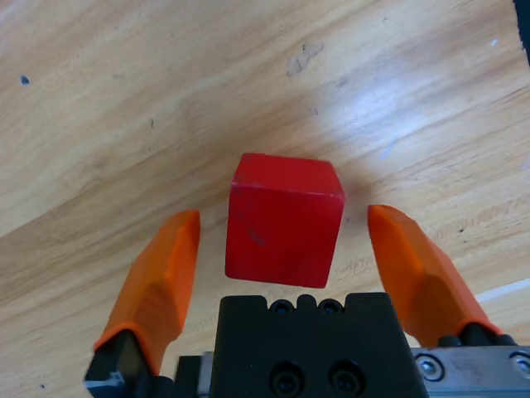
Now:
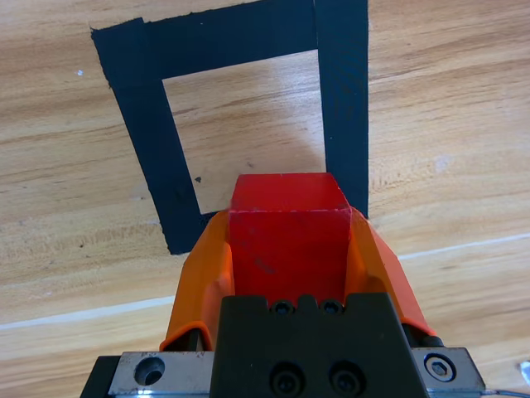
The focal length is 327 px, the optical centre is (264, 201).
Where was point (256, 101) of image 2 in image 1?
out of view
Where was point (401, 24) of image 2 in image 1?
out of view
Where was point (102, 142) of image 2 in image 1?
[503, 111]
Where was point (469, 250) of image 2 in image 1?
out of view
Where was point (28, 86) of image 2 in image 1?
[439, 73]
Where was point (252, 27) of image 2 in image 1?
out of view
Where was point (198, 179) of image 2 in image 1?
out of view
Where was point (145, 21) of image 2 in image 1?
out of view
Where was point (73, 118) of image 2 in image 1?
[477, 94]
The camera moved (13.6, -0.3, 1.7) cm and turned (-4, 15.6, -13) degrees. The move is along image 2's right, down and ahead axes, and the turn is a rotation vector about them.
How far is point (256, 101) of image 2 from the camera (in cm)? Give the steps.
Match in image 1: out of view, so can't triangulate
Depth by eye ≈ 13.4 cm
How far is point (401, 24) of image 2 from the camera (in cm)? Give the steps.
Match in image 1: out of view, so can't triangulate
Depth by eye ≈ 12.5 cm
